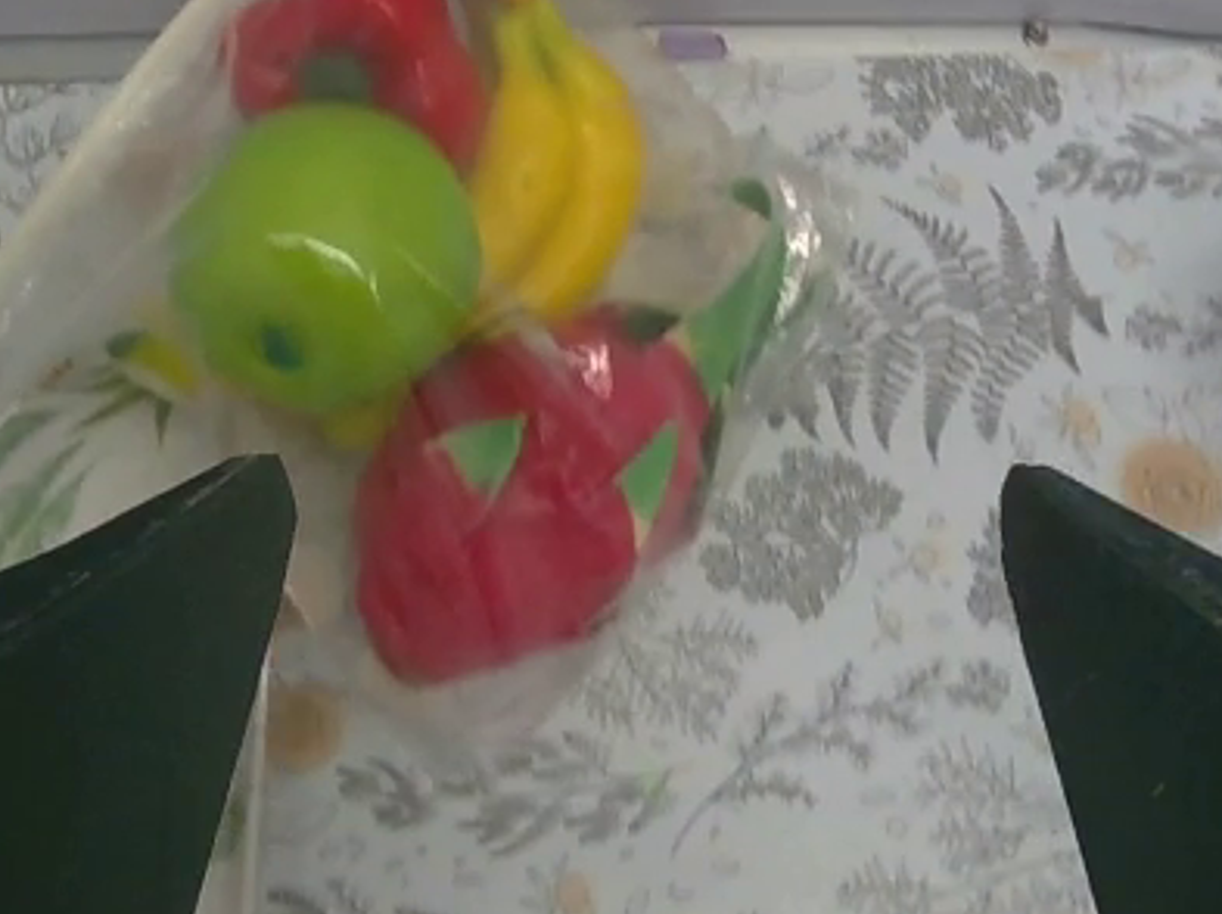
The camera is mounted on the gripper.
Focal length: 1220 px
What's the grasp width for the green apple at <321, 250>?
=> ~7.4 cm
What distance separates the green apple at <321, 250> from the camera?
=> ~29.5 cm
